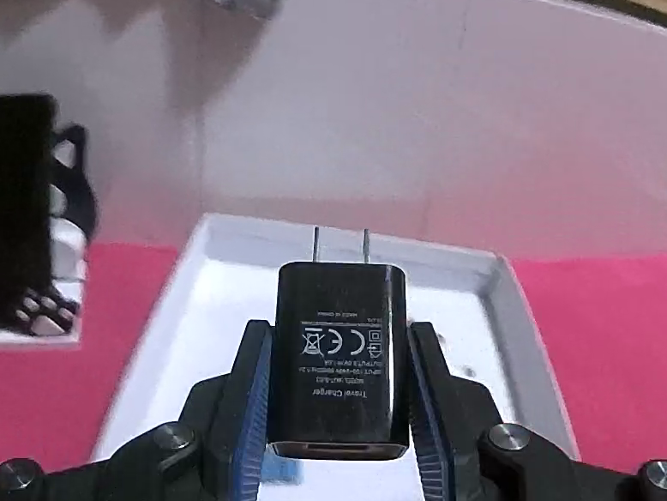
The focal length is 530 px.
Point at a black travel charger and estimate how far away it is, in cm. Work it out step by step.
Pixel: (340, 347)
Edge pixels: (273, 344), (407, 344)
Apparent size = 407 − 273 = 134 px
Physical size ≈ 2.8 cm
Depth = focal length × physical size ÷ apparent size = 530 × 2.8 ÷ 134 = 11.1 cm
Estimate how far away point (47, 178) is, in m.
0.325
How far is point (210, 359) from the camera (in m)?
0.341
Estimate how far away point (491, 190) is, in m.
0.465
